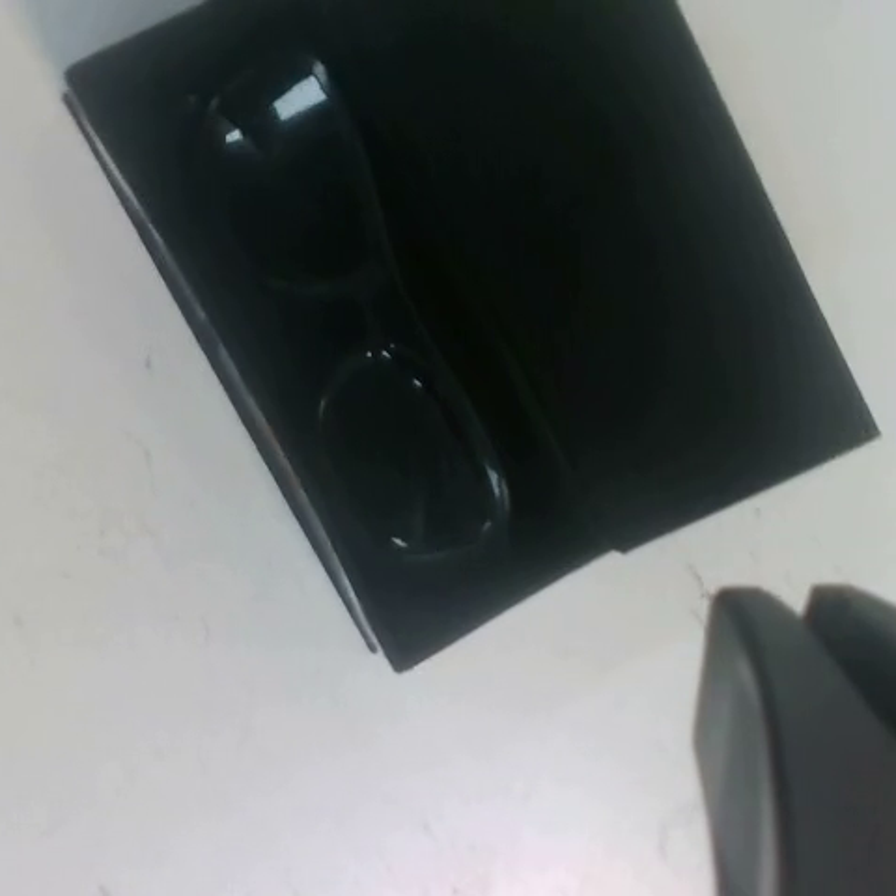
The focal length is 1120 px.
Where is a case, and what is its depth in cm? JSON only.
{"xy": [618, 280], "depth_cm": 27.1}
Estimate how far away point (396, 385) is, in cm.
27.8
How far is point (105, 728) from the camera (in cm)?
30.2
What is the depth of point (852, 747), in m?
0.085
